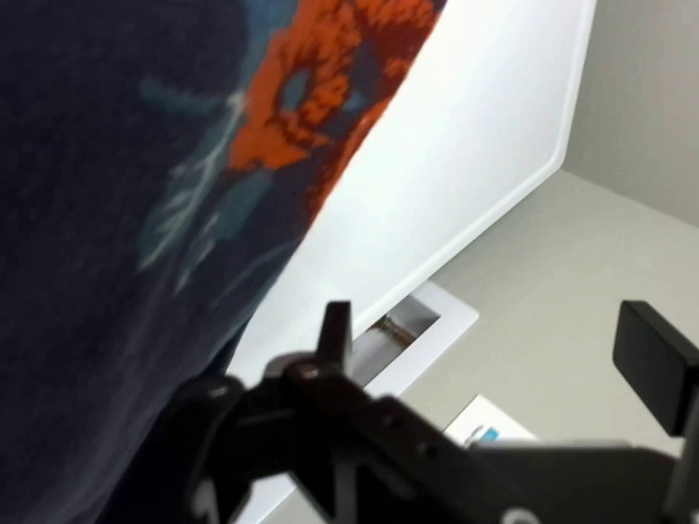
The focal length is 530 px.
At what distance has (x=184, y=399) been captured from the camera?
10.7cm

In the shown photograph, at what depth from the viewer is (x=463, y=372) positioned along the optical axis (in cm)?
71.0

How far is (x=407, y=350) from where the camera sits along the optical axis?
73.8cm

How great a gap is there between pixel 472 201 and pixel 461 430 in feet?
0.966

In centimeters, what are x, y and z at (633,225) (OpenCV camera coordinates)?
(47.2, -6.1, 86.1)

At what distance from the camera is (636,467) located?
8.7 cm

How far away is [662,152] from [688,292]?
22.6 cm

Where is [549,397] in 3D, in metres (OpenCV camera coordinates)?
(0.259, 0.175, 0.677)

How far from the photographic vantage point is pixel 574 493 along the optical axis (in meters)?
0.082

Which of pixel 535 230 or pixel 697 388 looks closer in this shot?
pixel 697 388

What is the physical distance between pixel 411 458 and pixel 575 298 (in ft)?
2.510

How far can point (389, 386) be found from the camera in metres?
0.705

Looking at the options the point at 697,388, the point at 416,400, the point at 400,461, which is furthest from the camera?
the point at 416,400

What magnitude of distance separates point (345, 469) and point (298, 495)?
0.617 meters

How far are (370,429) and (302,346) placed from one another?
1.642 feet

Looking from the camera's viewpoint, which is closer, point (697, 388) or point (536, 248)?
point (697, 388)

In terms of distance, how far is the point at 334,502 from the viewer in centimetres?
10.1

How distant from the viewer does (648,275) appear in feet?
2.604

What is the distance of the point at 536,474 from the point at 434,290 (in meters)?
0.723

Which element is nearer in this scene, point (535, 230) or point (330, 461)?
point (330, 461)

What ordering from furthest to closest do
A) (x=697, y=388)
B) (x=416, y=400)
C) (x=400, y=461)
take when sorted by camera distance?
(x=416, y=400) > (x=697, y=388) > (x=400, y=461)

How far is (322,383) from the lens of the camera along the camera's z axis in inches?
4.44

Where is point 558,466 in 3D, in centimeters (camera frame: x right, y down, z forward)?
(3.5, 3.5, 8.8)
